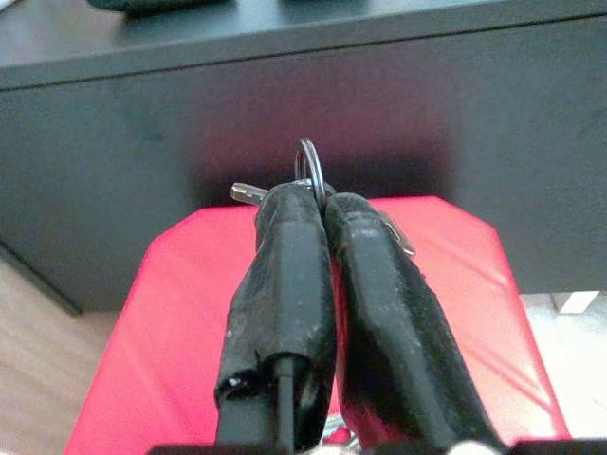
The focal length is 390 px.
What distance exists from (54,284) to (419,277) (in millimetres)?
492

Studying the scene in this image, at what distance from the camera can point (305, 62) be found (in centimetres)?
24.3

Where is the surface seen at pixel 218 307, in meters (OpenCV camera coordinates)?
(-0.055, 0.057, 0.251)

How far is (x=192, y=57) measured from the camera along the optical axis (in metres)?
0.247

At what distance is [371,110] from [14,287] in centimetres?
45.3

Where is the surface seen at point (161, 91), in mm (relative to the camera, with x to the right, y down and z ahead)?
(-97, -90, 264)

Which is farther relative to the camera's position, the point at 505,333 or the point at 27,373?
the point at 27,373

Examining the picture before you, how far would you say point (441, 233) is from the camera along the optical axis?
266mm

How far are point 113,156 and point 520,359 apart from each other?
313 mm

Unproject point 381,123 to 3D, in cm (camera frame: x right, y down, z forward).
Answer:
(5.7, -7.0, 27.3)

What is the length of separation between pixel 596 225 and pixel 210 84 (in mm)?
347

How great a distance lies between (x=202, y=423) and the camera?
7.87 inches

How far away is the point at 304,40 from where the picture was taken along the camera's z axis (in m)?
0.235

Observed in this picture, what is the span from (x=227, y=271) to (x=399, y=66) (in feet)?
0.590

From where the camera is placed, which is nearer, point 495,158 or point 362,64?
point 362,64

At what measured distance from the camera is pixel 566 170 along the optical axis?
0.969ft

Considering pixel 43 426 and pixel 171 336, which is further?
pixel 43 426

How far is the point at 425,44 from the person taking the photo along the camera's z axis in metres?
0.232

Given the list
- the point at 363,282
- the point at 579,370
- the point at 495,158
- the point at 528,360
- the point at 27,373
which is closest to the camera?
the point at 363,282

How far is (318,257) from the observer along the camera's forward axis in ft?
0.207

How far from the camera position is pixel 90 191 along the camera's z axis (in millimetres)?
334

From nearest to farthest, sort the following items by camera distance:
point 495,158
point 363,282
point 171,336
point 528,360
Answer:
1. point 363,282
2. point 528,360
3. point 171,336
4. point 495,158

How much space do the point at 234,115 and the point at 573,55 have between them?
0.721 ft
